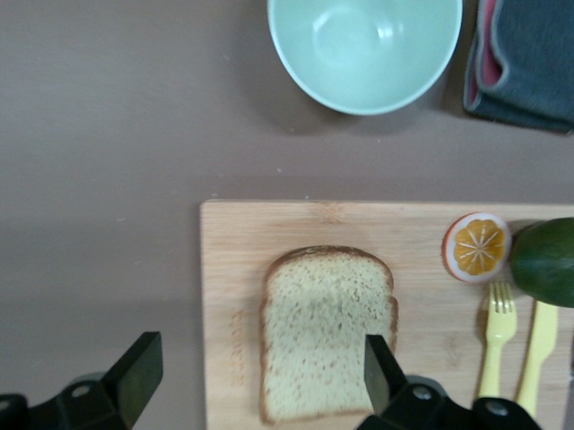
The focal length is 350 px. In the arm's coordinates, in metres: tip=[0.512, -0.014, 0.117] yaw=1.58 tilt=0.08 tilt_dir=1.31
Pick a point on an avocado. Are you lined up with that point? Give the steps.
Avocado: at (543, 248)
Where the gripper would land: (262, 273)
Offset right in the image ≈ 0.198 m
Offset up in the image ≈ 0.024 m
Image right, in the arm's axes = (cos(yaw), sin(yaw)) = (cos(1.58), sin(1.58)) = (-0.009, 1.000)
Image up, in the arm's axes = (-sin(yaw), cos(yaw)) = (-1.000, -0.009)
Move = offset right × image right + offset up × image up = 0.198 × (-0.009, 1.000) + 0.024 × (-1.000, -0.009) = (-0.026, 0.198) m
Goal = tip + move = (0.512, -0.014) + (-0.026, 0.198) = (0.486, 0.184) m
Distance to move = √((-0.026)² + 0.198²) = 0.200 m
Lined up (within 0.02 m)? 0.200 ≥ 0.02, so no
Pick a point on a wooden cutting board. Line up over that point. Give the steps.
Wooden cutting board: at (246, 235)
Where the gripper would land: (262, 273)
Offset right in the image ≈ -0.012 m
Offset up in the image ≈ 0.031 m
Image right, in the arm's axes = (cos(yaw), sin(yaw)) = (cos(1.58), sin(1.58)) = (-0.009, 1.000)
Image up, in the arm's axes = (-sin(yaw), cos(yaw)) = (-1.000, -0.009)
Move = offset right × image right + offset up × image up = -0.012 × (-0.009, 1.000) + 0.031 × (-1.000, -0.009) = (-0.031, -0.012) m
Goal = tip + move = (0.512, -0.014) + (-0.031, -0.012) = (0.481, -0.026) m
Distance to move = √((-0.031)² + (-0.012)²) = 0.033 m
Lined up before the move (within 0.02 m)? 0.033 ≥ 0.02, so no
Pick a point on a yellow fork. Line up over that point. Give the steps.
Yellow fork: at (500, 324)
Where the gripper would land: (262, 273)
Offset right in the image ≈ 0.198 m
Offset up in the image ≈ -0.049 m
Image right, in the arm's axes = (cos(yaw), sin(yaw)) = (cos(1.58), sin(1.58)) = (-0.009, 1.000)
Image up, in the arm's axes = (-sin(yaw), cos(yaw)) = (-1.000, -0.009)
Move = offset right × image right + offset up × image up = 0.198 × (-0.009, 1.000) + (-0.049) × (-1.000, -0.009) = (0.047, 0.198) m
Goal = tip + move = (0.512, -0.014) + (0.047, 0.198) = (0.559, 0.184) m
Distance to move = √(0.047² + 0.198²) = 0.204 m
Lined up before the move (within 0.02 m)? 0.204 ≥ 0.02, so no
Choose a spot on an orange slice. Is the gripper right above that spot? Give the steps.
Orange slice: at (477, 242)
Where the gripper would land: (262, 273)
Offset right in the image ≈ 0.174 m
Offset up in the image ≈ 0.021 m
Image right, in the arm's axes = (cos(yaw), sin(yaw)) = (cos(1.58), sin(1.58)) = (-0.009, 1.000)
Image up, in the arm's axes = (-sin(yaw), cos(yaw)) = (-1.000, -0.009)
Move = offset right × image right + offset up × image up = 0.174 × (-0.009, 1.000) + 0.021 × (-1.000, -0.009) = (-0.023, 0.174) m
Goal = tip + move = (0.512, -0.014) + (-0.023, 0.174) = (0.489, 0.160) m
Distance to move = √((-0.023)² + 0.174²) = 0.176 m
Lined up (within 0.02 m)? 0.176 ≥ 0.02, so no
